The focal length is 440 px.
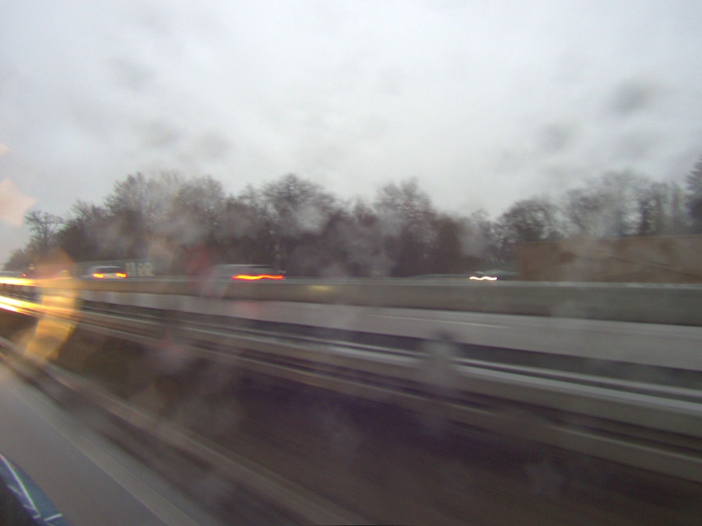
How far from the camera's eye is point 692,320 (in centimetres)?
197

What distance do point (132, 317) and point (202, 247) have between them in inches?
1787

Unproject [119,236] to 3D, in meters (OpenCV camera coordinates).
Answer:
(-30.51, -3.35, 58.67)

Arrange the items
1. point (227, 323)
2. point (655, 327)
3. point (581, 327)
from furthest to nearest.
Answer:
point (227, 323) > point (581, 327) > point (655, 327)

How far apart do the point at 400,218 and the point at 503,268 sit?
155ft

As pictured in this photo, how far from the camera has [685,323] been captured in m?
1.97

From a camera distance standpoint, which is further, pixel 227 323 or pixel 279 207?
pixel 279 207

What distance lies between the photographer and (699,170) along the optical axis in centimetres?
6869

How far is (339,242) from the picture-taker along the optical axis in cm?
4674

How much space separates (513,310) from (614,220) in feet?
230

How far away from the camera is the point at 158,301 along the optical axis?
6.11 metres

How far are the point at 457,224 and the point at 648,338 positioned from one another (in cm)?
5320

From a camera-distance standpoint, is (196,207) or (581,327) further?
(196,207)

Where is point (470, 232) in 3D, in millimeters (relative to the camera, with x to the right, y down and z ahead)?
(14305, -3568, 51729)

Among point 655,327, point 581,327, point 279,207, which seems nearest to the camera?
point 655,327

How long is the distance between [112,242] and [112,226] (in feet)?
10.4

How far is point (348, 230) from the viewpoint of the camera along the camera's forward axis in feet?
161

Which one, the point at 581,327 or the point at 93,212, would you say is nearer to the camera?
the point at 581,327

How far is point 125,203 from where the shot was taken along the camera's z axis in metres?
57.8

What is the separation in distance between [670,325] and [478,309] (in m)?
1.00

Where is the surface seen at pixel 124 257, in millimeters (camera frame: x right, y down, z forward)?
(-28401, -620, 55984)

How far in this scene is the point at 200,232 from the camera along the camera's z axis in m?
56.4

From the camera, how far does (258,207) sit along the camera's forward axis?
166 ft
